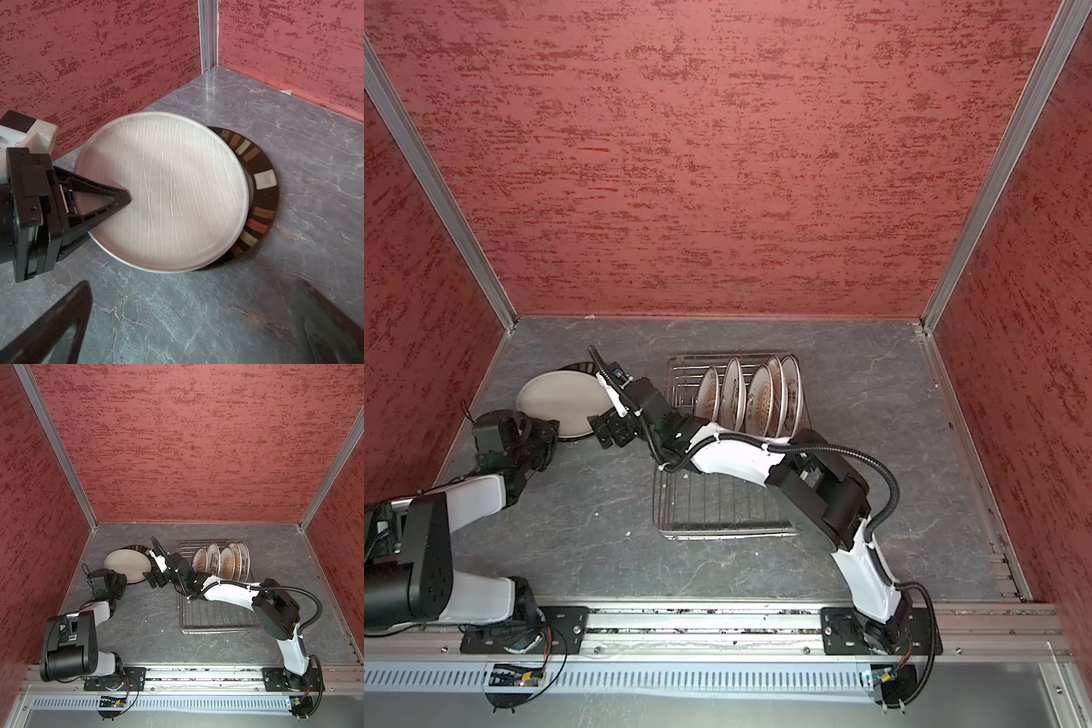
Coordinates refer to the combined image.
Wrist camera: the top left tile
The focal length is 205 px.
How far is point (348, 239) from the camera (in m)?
0.24
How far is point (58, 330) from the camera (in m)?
0.07
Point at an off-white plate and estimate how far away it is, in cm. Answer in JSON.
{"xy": [168, 196], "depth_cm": 25.3}
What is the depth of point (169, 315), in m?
0.21
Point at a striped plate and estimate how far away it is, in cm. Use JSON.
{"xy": [263, 185], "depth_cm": 27.6}
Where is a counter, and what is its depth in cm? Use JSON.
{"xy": [341, 221], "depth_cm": 25.7}
